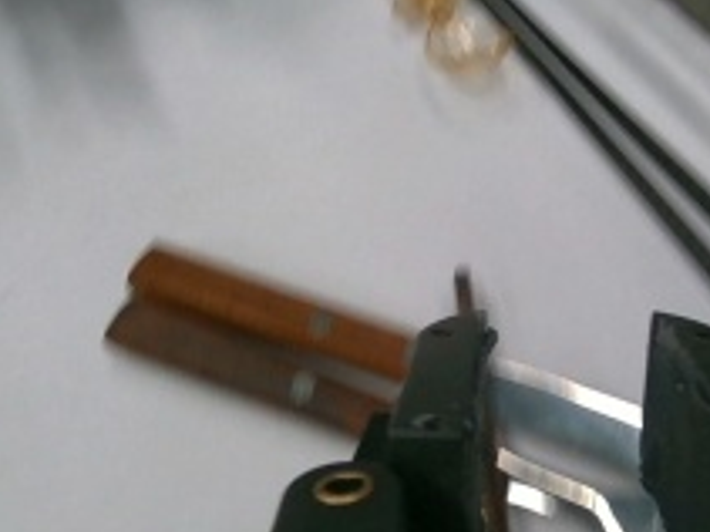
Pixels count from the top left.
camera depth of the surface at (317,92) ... 26.0 cm
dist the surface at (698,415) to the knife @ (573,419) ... 9.3 cm
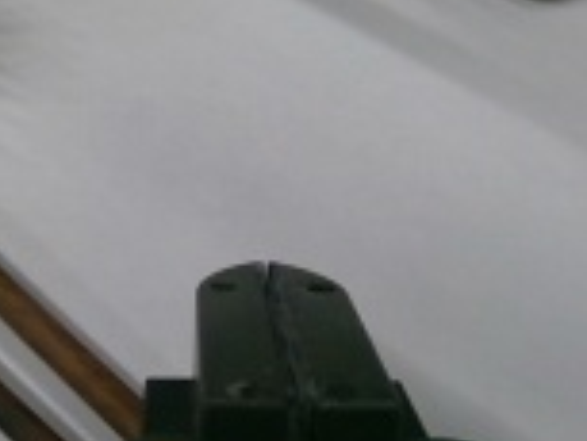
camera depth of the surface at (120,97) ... 16.7 cm
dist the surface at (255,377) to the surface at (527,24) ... 12.8 cm
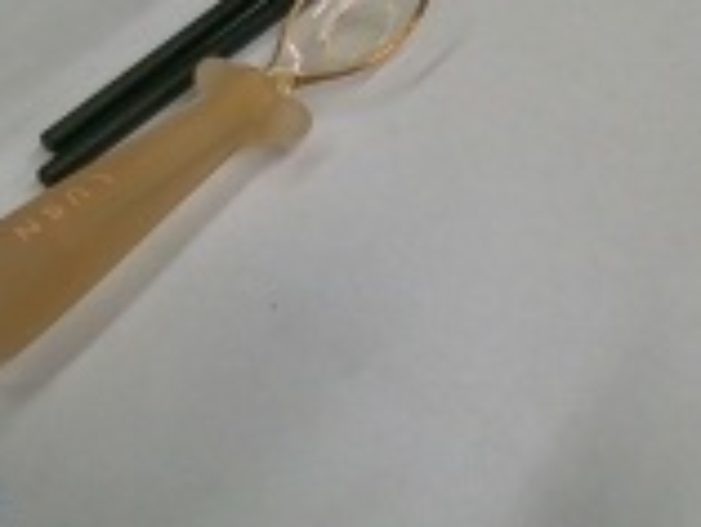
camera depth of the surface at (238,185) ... 19.1 cm
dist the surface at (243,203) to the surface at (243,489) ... 5.9 cm
